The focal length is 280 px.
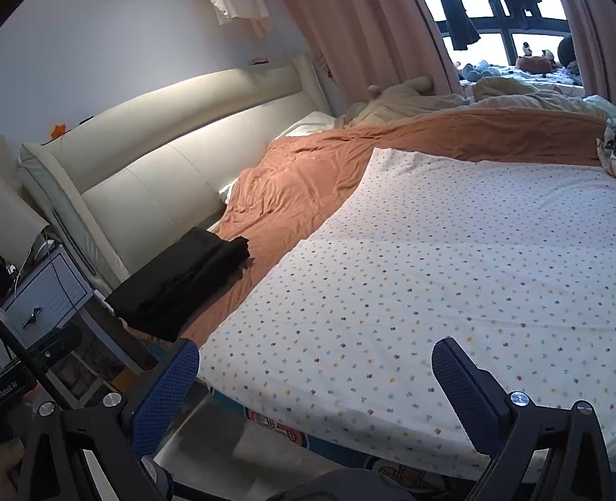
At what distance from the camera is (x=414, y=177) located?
799 mm

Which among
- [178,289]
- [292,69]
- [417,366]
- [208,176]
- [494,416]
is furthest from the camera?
[292,69]

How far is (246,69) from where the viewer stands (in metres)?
1.427

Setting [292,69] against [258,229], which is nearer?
[258,229]

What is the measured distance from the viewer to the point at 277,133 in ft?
5.117

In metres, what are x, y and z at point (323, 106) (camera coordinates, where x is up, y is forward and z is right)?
(0.947, 1.714, 0.095)

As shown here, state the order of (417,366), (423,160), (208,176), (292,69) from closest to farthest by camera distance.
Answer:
(417,366) < (423,160) < (208,176) < (292,69)

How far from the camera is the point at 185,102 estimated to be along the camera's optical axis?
1124 mm

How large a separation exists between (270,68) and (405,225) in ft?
5.225

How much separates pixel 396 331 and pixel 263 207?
68.9 cm

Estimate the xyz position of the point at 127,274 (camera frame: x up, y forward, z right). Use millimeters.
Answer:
(-80, 896, -663)

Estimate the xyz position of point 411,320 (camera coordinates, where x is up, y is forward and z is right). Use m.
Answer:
(-0.095, 0.366, 0.141)

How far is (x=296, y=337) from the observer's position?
409 mm

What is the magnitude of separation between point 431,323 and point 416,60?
151.3 centimetres

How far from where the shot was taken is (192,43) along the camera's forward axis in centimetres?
119.8

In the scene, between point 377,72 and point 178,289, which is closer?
point 178,289

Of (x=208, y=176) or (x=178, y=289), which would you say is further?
(x=208, y=176)

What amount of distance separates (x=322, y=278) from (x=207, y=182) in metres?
0.884

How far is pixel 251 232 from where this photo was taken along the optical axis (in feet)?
2.867

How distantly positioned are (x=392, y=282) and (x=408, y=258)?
69 mm

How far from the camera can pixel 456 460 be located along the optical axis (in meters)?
0.201

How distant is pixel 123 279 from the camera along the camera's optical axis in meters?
0.877

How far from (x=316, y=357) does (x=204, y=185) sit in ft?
3.356
